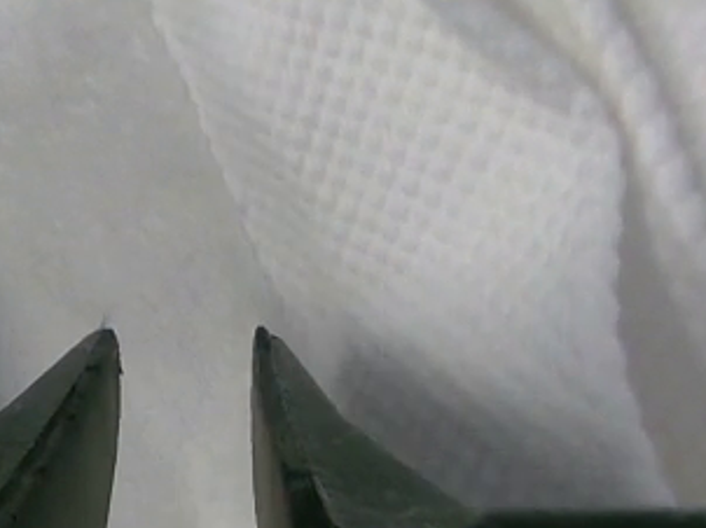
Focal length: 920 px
(1) Compared to pixel [459, 1], how much farther from the lens is pixel [192, 379], in centimeters? Just the number.
Solution: 7.8
(2) Let me check the distance from pixel [459, 1] to pixel [555, 470]. (Unit: centimeters) Just the number.
Solution: 7.9
(3) Tell me the distance between the camera and pixel [466, 487]. (Unit: centimeters) Just the number.
Solution: 17.4
(4) Which has the lower depth value, pixel [562, 370] or pixel [337, 470]?
Solution: pixel [337, 470]
(5) Find the distance between pixel [555, 470] and the camera. (Unit: centimeters) Just the number.
Solution: 16.2
(6) What is the direct line distance between pixel [475, 134] and pixel [337, 470], in centimeters? Just the number.
Solution: 7.3
(7) What distance is pixel [475, 134] from the camera at, in centimeters? Just the number.
Solution: 14.9
